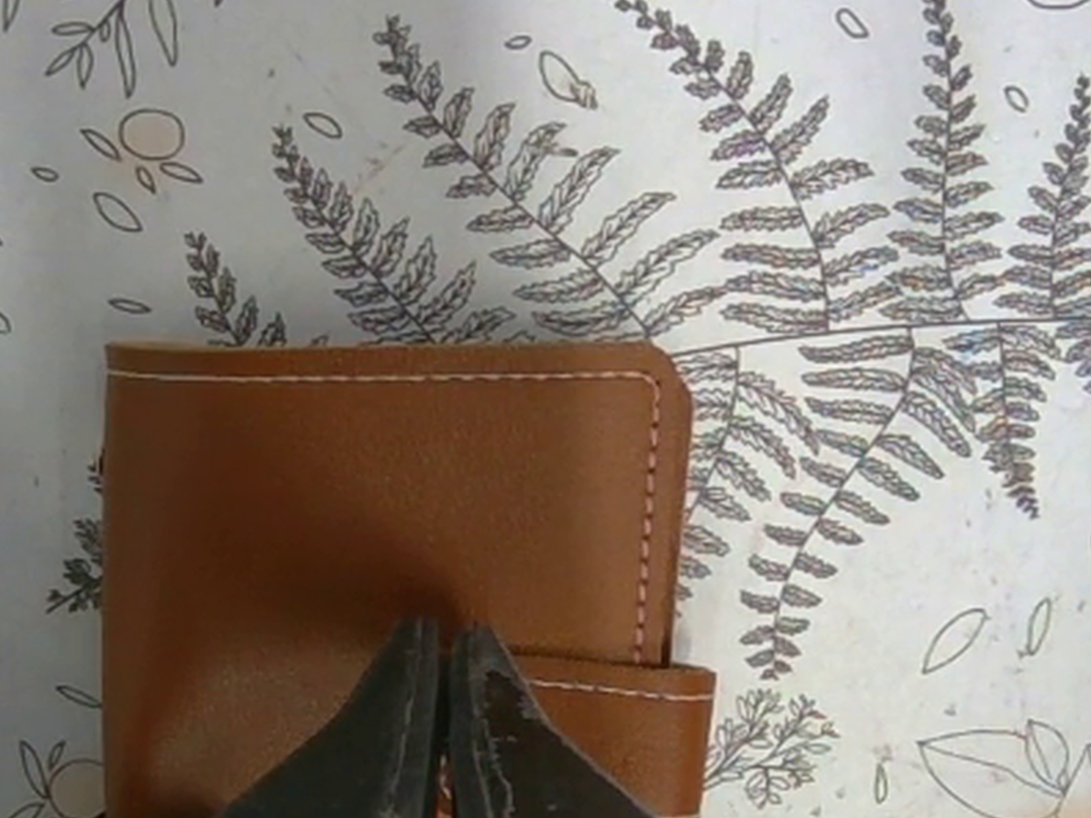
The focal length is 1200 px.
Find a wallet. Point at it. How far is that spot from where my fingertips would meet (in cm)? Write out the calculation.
Where the fingertips would meet: at (445, 653), depth ≈ 14.9 cm
Wallet: at (348, 486), depth ≈ 14.9 cm
Forward = object depth - fingertip depth = 14.9 - 14.9 = 0.0 cm
Right of the fingertips ≈ -1.2 cm
Down from the fingertips ≈ -2.1 cm
Distance = √(forward² + right² + down²) = √(0.0² + (-1.2)² + (-2.1)²) = 2.4 cm
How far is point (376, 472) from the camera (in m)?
0.149
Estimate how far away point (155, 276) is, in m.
0.158
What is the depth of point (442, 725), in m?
0.117
